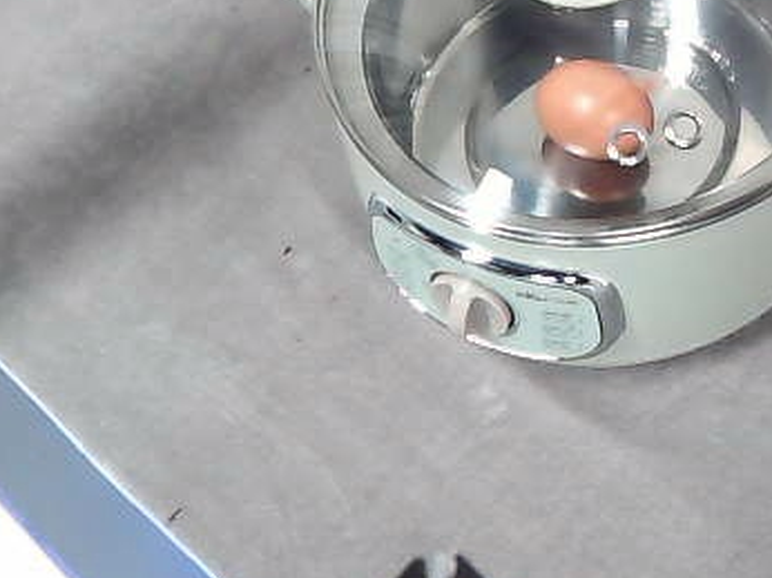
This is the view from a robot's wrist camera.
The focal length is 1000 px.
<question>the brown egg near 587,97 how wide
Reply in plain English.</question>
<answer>Edge to edge, the brown egg near 587,97 spans 5.5 cm.</answer>
